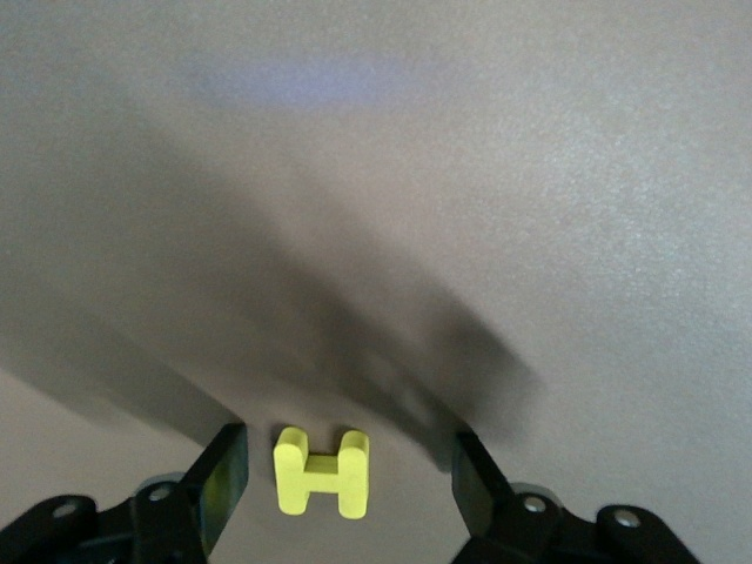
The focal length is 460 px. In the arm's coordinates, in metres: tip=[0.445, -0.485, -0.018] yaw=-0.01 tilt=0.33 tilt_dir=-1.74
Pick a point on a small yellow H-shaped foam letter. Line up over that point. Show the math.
Small yellow H-shaped foam letter: pixel (303, 472)
Going straight down, the gripper lands at: (351, 459)
Offset right in the picture ~ -0.012 m
Offset up in the picture ~ 0.011 m, after correcting for the viewing angle (in raw pixels, the point is below the landing spot)
Picture right, in the arm's axes = (cos(yaw), sin(yaw)) = (cos(-0.01), sin(-0.01)) = (1.000, -0.010)
Picture up, in the arm's axes = (-sin(yaw), cos(yaw)) = (0.010, 1.000)
Move = offset right * picture right + offset up * picture up = -0.012 * (1.000, -0.010) + 0.011 * (0.010, 1.000) = (-0.012, 0.011) m
Goal = tip + move = (0.445, -0.485) + (-0.012, 0.011) = (0.433, -0.474) m
Distance to move = sqrt((-0.012)**2 + 0.011**2) = 0.016 m
Already lined up (within 0.02 m)? 0.016 < 0.02, so yes
